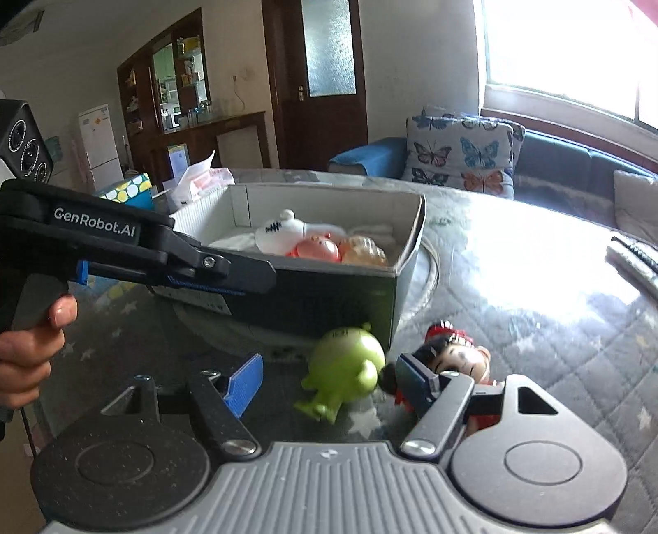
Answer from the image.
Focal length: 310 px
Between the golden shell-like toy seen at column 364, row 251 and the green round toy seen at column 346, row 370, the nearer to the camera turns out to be the green round toy.
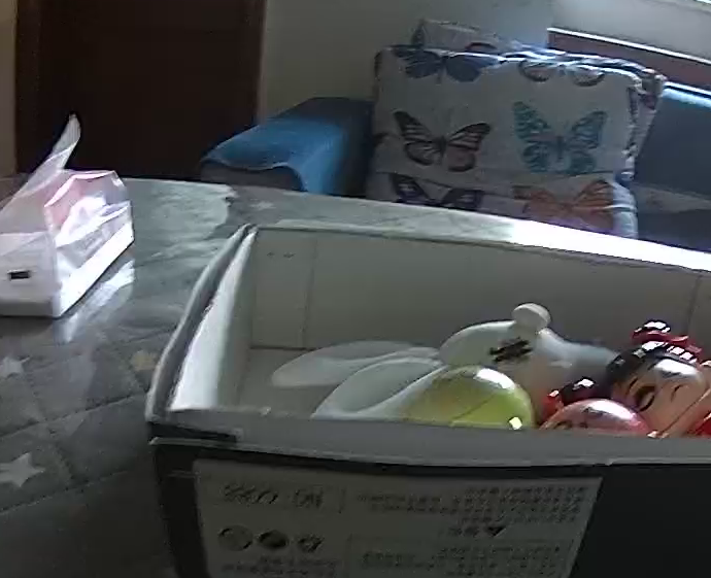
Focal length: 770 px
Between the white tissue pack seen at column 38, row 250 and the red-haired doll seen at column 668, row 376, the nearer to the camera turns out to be the red-haired doll.
